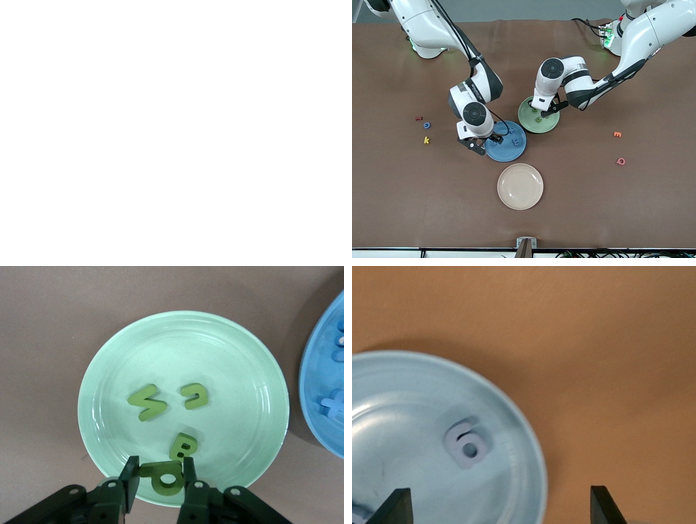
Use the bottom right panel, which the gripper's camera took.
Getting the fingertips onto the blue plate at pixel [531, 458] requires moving 0.7 inches right, 0.0 inches up and 1.9 inches forward.
